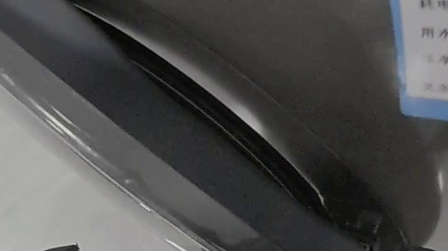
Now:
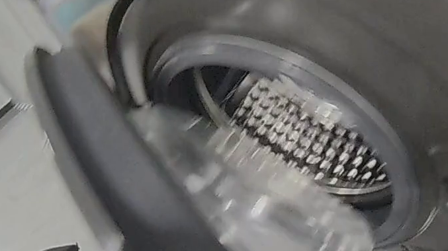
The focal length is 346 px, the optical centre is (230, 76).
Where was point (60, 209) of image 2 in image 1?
[7, 157]
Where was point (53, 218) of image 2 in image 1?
[1, 167]
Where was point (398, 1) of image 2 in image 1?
out of view
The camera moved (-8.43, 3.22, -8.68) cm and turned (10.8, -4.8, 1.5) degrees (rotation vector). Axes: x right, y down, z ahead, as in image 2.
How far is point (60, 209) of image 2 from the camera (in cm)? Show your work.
Same point in image 1: (7, 157)
Lens distortion: too large to triangulate
Depth ≈ 138.2 cm
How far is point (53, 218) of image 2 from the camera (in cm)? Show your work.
Same point in image 1: (1, 167)
Lens distortion: too large to triangulate
Depth ≈ 134.7 cm
